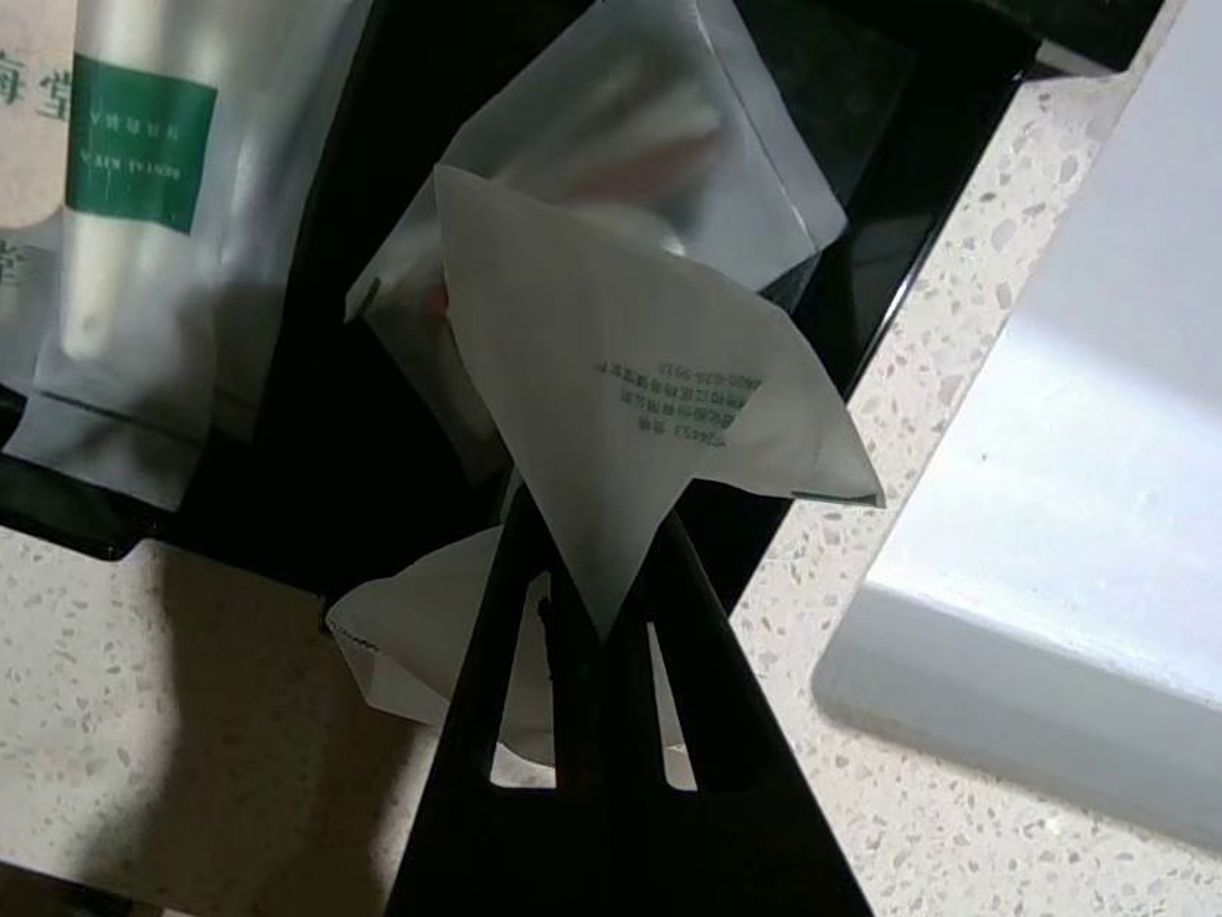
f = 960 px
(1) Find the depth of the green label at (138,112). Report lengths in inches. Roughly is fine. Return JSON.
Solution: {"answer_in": 7}
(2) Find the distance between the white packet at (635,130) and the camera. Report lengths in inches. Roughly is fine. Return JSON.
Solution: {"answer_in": 7}
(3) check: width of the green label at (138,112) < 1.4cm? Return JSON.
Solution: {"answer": false}
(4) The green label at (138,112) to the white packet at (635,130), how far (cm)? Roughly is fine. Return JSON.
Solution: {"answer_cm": 9}
